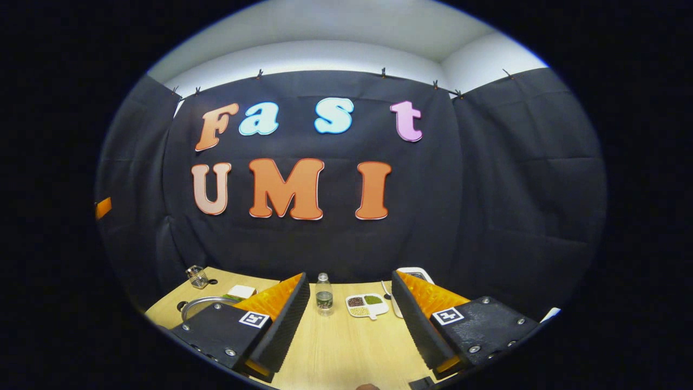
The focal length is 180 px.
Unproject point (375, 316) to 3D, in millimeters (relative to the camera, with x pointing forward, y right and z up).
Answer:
(462, 96, -454)

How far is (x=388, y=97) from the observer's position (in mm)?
792

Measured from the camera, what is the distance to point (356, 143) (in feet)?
2.526

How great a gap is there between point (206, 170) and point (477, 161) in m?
1.485

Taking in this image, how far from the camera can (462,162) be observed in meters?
0.874

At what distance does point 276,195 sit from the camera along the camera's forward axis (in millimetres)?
725

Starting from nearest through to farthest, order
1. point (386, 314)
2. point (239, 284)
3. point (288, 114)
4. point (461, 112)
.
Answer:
point (386, 314) < point (239, 284) < point (288, 114) < point (461, 112)

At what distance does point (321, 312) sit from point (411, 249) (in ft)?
1.887

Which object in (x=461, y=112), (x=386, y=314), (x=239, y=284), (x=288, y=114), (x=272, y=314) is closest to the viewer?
(x=272, y=314)

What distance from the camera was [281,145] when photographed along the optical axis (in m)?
0.727

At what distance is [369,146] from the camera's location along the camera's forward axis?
779 mm

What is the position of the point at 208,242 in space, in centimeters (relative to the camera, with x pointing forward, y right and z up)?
(70.0, -77.1, -27.4)

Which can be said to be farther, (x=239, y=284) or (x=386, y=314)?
(x=239, y=284)

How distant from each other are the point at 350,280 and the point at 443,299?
2.749ft

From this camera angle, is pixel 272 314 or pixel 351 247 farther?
pixel 351 247

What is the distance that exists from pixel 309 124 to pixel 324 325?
0.938 meters

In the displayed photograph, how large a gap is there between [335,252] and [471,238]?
738 millimetres

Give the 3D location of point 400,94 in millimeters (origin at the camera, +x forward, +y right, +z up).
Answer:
(804, 309, 693)

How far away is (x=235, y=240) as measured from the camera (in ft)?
2.350

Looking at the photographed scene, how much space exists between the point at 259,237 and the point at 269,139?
531mm

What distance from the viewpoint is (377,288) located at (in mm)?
667

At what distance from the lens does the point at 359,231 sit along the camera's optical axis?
79.8cm

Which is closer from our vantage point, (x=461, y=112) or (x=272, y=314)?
(x=272, y=314)
